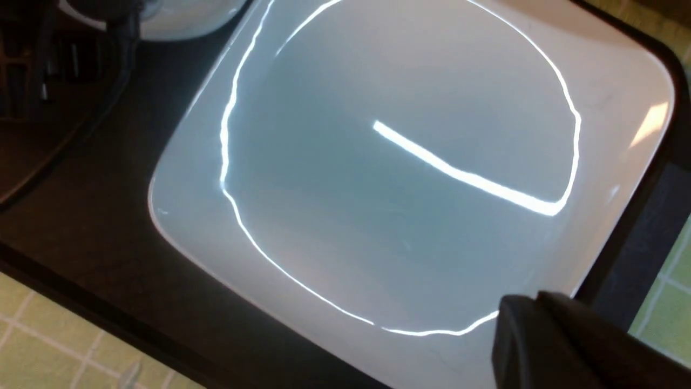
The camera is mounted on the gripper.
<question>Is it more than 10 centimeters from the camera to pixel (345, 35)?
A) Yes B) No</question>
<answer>A</answer>
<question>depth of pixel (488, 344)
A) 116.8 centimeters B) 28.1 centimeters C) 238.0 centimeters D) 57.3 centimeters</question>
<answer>B</answer>
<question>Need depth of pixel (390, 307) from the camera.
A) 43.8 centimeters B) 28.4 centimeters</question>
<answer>B</answer>
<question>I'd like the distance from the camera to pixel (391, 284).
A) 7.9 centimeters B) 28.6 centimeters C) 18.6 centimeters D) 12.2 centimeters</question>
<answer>B</answer>
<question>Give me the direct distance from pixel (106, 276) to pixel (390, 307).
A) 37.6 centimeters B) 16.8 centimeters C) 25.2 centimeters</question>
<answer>B</answer>
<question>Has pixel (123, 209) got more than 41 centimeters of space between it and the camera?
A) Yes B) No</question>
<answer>B</answer>
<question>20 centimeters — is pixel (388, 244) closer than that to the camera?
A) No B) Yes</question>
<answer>A</answer>
